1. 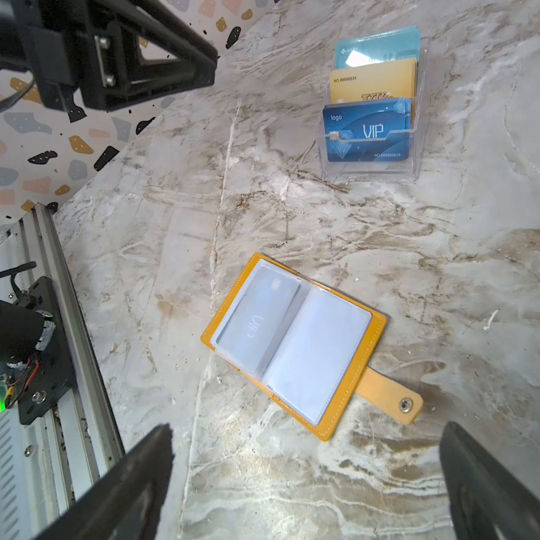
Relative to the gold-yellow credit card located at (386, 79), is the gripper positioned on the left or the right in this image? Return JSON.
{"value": "left"}
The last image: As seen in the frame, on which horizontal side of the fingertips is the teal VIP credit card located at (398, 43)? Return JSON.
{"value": "right"}
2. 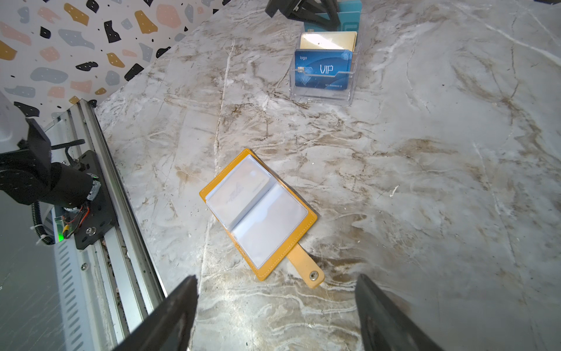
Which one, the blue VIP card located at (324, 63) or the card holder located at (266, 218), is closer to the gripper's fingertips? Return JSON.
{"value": "card holder"}
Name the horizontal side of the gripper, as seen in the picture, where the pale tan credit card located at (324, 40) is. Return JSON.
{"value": "right"}
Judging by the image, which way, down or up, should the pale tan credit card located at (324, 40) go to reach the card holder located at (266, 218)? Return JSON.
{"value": "down"}
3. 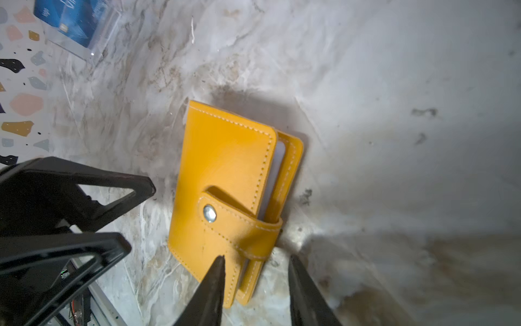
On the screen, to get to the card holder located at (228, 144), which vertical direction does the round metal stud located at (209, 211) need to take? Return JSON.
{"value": "up"}
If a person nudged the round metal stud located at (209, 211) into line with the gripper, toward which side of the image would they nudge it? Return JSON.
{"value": "right"}
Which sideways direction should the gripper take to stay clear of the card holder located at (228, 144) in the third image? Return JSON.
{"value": "right"}
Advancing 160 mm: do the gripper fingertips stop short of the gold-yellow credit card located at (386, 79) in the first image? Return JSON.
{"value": true}
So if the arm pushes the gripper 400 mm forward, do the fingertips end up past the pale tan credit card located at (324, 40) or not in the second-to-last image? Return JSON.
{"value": true}
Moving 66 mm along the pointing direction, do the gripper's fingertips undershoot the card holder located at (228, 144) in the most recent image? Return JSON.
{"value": false}
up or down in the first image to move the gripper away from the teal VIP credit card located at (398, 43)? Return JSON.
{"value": "down"}
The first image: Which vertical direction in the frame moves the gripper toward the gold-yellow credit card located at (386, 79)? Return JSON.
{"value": "up"}
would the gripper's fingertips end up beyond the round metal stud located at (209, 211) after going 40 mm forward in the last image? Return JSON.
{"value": true}
